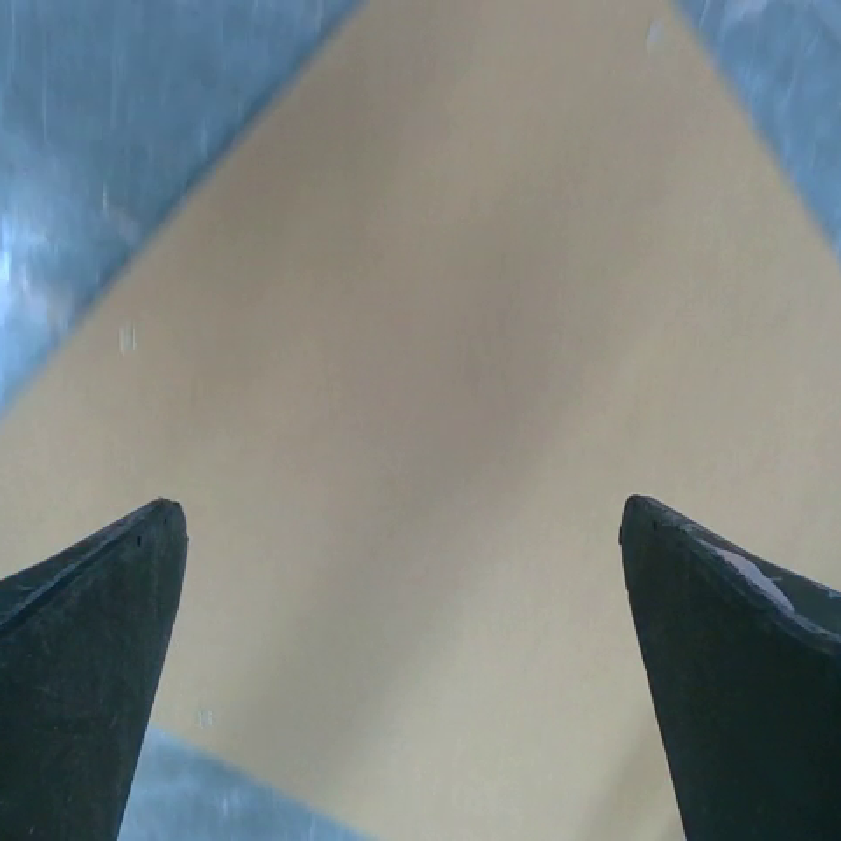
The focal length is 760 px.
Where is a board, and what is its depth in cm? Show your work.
Pixel: (479, 388)
Endpoints: (247, 773), (775, 164)
Span in pixels = sqrt((775 - 247)^2 + (773 - 164)^2) = 806 px
Real span ≈ 30.3 cm
Depth = focal length * real span / span in pixels = 760 * 30.3 / 806 = 28.6 cm
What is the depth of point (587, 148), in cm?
25.8
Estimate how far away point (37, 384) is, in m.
0.221
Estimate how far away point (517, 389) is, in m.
0.272
